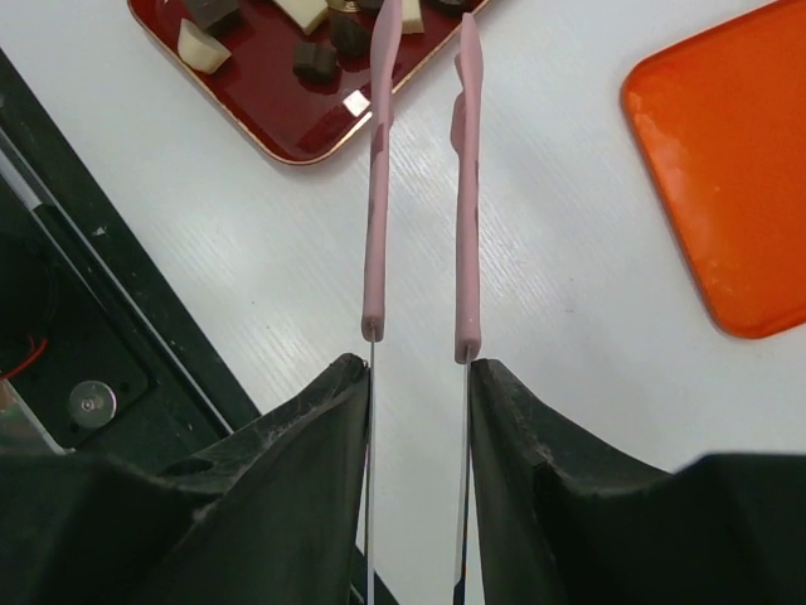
[INFO] forward distance from fingertips along the approach axis to the red tray at column 300, row 119: 22.2 centimetres
[INFO] camera range to the dark chunk at column 315, row 68: 32.4 centimetres
[INFO] the dark chunk at column 315, row 68 lateral offset relative to the gripper: Left: 6.5 centimetres
[INFO] side offset from the fingertips to the red tray at column 300, row 119: Left: 7.8 centimetres
